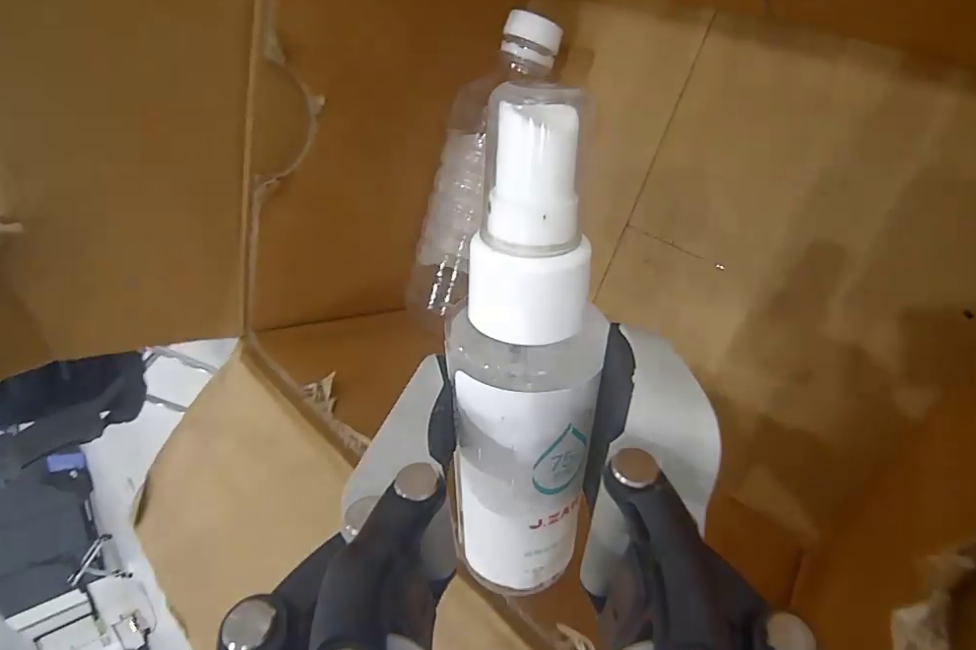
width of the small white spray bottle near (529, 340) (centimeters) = 3.7
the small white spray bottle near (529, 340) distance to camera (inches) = 3.9
